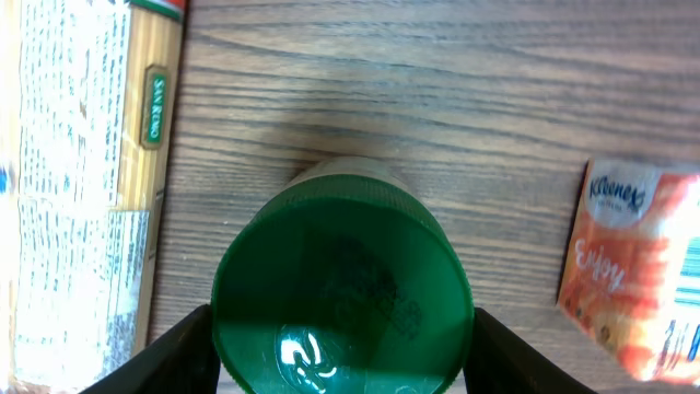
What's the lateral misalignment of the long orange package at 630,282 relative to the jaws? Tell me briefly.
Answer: 0.103 meters right, approximately.
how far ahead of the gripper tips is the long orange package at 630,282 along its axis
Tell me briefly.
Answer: Approximately 0.032 meters.
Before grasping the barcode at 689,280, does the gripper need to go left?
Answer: Nope
